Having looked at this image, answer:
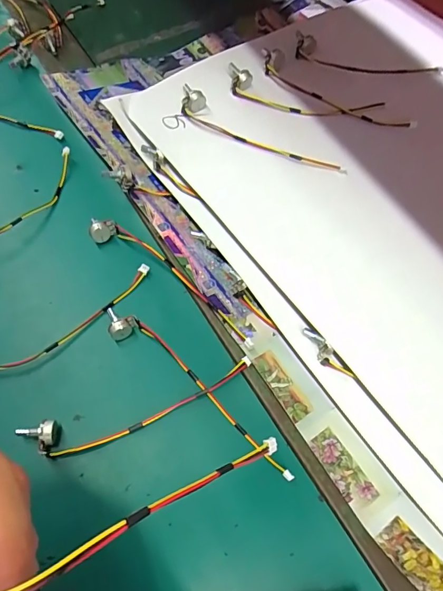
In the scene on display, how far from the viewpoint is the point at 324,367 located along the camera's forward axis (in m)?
0.302

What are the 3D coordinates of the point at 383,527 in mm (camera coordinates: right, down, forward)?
(103, 148, 269)

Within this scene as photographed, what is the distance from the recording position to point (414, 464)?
0.286 meters

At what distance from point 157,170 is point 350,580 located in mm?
338

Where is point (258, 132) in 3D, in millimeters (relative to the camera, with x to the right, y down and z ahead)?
(35, -155, 404)

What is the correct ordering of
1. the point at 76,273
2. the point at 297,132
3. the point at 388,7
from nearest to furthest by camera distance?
the point at 76,273 → the point at 297,132 → the point at 388,7

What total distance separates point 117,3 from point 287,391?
538 mm

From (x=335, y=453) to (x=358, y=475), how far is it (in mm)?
20

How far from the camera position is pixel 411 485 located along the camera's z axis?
280mm

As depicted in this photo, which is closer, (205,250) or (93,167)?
(205,250)

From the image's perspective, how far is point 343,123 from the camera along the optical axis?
1.295 ft

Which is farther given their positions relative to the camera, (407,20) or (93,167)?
(407,20)

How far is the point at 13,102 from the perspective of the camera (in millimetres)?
435

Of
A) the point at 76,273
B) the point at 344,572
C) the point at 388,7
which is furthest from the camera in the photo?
the point at 388,7

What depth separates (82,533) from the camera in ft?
0.878

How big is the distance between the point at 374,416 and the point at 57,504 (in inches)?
8.63

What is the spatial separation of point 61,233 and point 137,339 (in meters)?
0.130

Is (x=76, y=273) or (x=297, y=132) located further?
(x=297, y=132)

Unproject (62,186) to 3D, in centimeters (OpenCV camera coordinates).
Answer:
(-14.6, -10.1, 38.8)

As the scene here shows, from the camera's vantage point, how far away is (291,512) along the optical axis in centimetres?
27.7

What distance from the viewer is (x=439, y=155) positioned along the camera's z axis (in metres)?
0.480

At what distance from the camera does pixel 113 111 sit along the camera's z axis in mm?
407

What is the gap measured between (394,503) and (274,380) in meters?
0.111
